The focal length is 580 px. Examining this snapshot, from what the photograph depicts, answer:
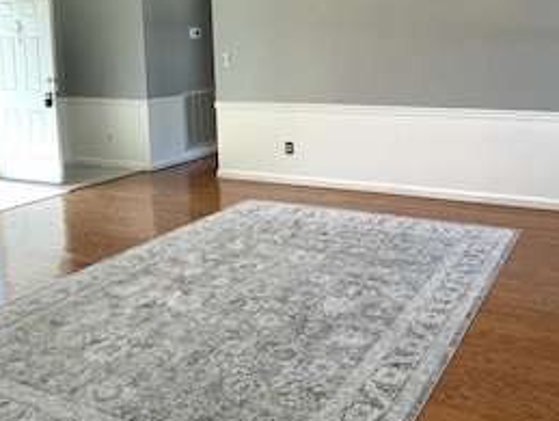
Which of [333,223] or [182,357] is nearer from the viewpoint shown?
[182,357]

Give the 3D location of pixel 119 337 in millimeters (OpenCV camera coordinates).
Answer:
(-708, 552, 3114)

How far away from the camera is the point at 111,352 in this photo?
299cm

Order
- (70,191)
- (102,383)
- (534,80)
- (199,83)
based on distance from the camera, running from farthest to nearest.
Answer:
1. (199,83)
2. (70,191)
3. (534,80)
4. (102,383)

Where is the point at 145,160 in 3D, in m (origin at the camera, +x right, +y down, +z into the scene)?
(-1.43, -0.62, 6.87)

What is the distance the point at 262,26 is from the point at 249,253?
2.56m

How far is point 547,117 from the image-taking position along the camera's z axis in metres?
4.21

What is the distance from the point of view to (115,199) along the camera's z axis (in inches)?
223

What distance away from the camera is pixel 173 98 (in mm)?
6931

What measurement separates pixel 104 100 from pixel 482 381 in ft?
18.6

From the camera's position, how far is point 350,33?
5004mm

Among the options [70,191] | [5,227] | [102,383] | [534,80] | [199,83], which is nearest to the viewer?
[102,383]

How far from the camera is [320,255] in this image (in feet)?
12.7

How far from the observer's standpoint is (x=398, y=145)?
503 centimetres

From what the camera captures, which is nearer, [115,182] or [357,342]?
[357,342]

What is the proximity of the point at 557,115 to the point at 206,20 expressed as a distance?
15.2 ft

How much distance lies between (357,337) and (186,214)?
2508mm

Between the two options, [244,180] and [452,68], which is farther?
[244,180]

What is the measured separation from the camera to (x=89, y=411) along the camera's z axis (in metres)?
2.59

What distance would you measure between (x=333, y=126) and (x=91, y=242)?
219 centimetres

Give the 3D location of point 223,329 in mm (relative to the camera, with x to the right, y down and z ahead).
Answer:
(-234, 535, 3081)

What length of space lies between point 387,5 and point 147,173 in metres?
3.31

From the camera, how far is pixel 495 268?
3.44m
